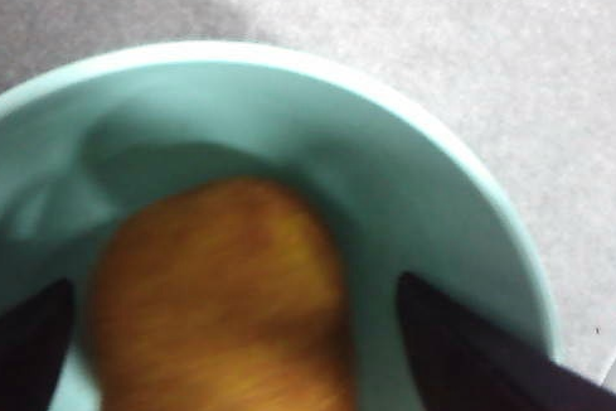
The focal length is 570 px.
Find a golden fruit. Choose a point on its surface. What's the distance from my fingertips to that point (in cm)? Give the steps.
Where the fingertips would meet: at (242, 292), depth ≈ 12.3 cm
Golden fruit: at (226, 319), depth ≈ 10.2 cm
Forward = object depth - fingertip depth = 10.2 - 12.3 = -2.1 cm
Right of the fingertips ≈ -0.3 cm
Down from the fingertips ≈ 0.0 cm
Total distance = sqrt(forward^2 + right^2 + down^2) = sqrt((-2.1)^2 + (-0.3)^2 + 0.0^2) = 2.1 cm
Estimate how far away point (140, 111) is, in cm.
10.8
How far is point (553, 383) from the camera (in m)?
0.079
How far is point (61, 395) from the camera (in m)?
0.128
